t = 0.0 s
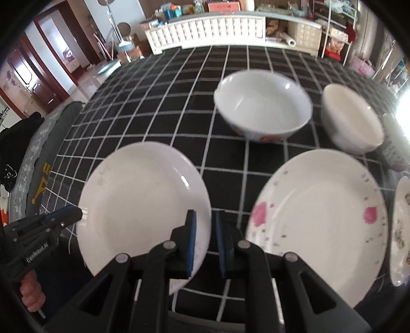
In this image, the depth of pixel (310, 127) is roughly 0.185 m.
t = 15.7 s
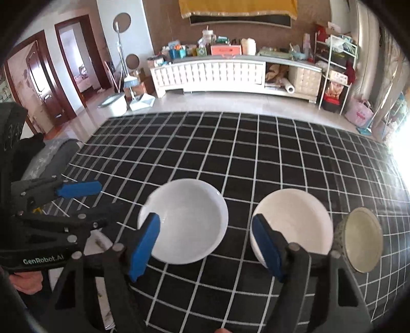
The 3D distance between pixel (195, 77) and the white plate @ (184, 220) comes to 1.516 m.
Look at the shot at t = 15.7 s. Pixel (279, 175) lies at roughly 0.268 m from the camera.
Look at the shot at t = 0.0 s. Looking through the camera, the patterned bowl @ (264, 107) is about 0.185 m away.
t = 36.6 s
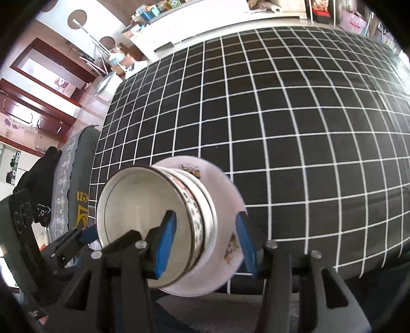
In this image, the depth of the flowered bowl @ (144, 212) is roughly 0.141 m.
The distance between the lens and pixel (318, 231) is 0.149 m.
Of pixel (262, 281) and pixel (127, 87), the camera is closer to pixel (262, 281).
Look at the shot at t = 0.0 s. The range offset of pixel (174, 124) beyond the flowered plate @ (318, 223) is 0.096 m.
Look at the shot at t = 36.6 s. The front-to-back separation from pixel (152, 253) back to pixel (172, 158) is 0.127 m.
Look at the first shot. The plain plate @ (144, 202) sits 0.159 m from the camera.
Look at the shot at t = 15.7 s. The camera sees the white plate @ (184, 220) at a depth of 0.218 m.
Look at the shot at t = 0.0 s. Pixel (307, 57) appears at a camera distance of 0.272 m.
